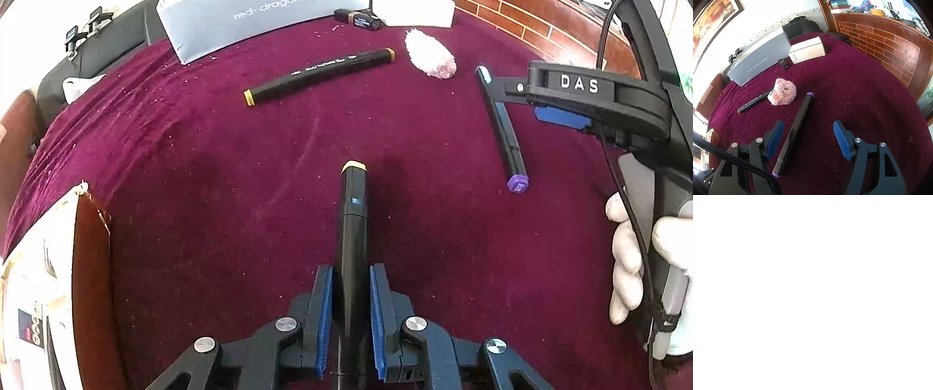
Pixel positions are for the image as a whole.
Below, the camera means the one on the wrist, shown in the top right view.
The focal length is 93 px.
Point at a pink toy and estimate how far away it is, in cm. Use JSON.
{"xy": [783, 93], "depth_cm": 16.0}
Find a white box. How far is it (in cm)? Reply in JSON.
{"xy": [806, 50], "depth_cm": 23.3}
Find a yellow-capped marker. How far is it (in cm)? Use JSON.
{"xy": [753, 103], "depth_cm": 20.7}
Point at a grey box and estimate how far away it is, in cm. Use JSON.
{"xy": [758, 57], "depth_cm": 26.9}
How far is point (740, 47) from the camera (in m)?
1.079
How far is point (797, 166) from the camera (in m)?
0.101
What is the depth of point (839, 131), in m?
0.093
